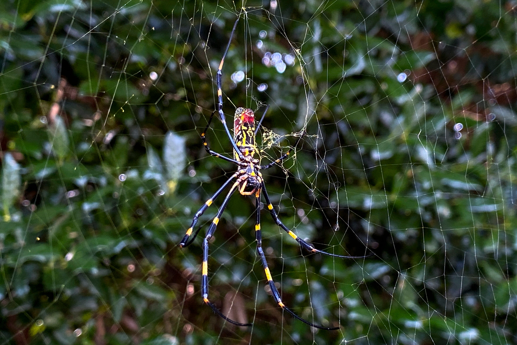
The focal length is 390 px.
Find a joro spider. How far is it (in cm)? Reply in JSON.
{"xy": [244, 186], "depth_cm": 12.9}
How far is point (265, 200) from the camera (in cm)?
13.5
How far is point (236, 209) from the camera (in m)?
0.137
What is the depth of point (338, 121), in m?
0.135
